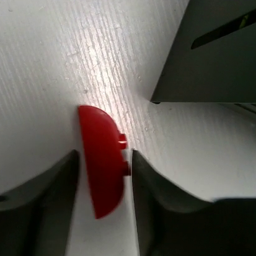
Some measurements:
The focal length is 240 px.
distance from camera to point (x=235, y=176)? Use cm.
The depth is 18.7 centimeters.
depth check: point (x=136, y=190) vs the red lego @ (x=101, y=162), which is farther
Farther: the red lego @ (x=101, y=162)
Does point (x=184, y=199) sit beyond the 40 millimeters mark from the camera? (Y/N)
Y
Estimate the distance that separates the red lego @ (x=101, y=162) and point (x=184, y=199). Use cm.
They're about 8.1 centimeters apart.
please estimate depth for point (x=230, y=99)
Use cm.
About 8.3 centimeters.
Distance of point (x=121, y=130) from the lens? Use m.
0.163 meters, roughly.
